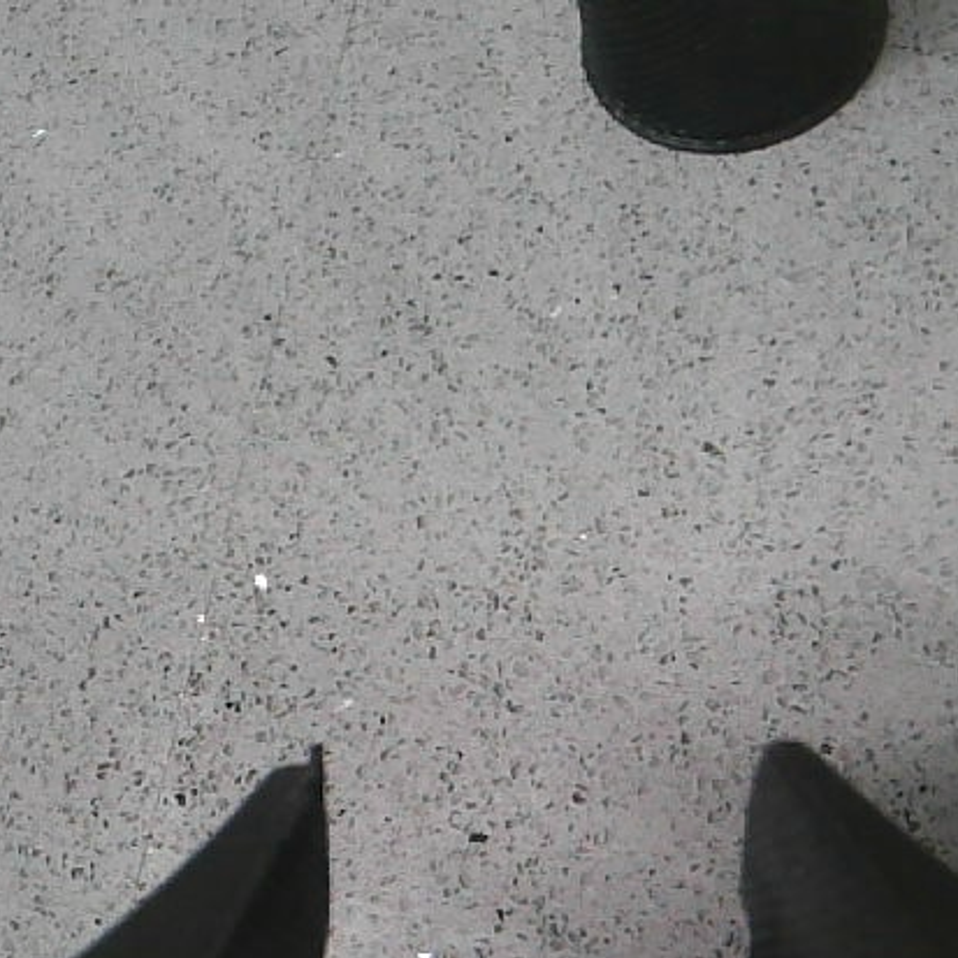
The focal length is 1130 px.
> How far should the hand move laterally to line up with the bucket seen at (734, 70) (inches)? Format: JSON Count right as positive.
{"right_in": 2.0}
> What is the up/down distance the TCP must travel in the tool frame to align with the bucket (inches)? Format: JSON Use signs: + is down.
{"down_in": -3.1}
